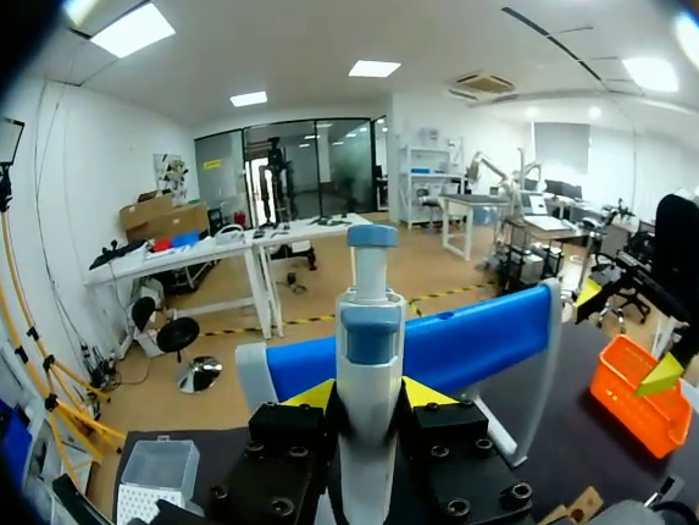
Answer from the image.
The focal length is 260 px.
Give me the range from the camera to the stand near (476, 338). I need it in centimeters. 18.3
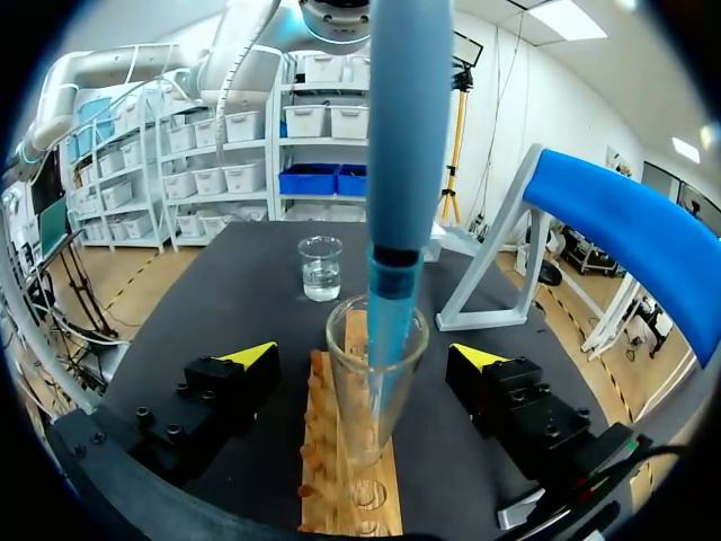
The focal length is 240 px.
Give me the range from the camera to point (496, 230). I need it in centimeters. 25.0
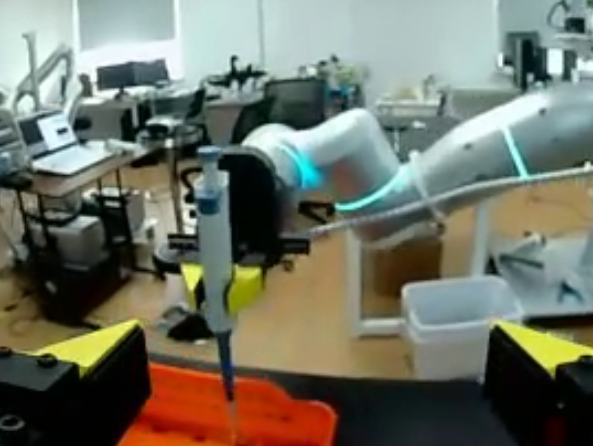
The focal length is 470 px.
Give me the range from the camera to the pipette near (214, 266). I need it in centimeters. 34.6
